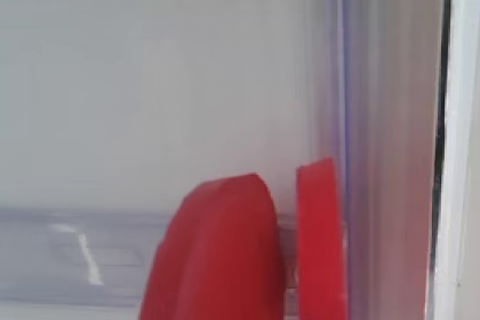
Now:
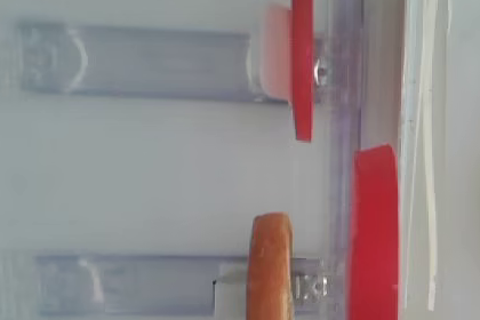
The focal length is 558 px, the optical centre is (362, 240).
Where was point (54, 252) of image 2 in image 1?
out of view
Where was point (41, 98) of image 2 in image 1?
out of view
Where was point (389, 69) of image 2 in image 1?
[413, 269]
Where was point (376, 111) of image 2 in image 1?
out of view
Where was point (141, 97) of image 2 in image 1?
[51, 300]
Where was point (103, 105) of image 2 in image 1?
[5, 309]
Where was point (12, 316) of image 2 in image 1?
out of view
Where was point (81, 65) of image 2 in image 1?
out of view
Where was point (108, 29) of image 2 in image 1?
out of view
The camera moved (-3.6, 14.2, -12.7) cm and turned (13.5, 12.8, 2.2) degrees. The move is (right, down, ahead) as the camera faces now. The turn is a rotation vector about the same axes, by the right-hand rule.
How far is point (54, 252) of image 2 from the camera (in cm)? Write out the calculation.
Same point in image 1: out of view, so can't triangulate
Depth ≈ 29.3 cm
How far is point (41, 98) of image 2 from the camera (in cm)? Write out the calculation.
Same point in image 1: out of view, so can't triangulate
Depth ≈ 28.1 cm
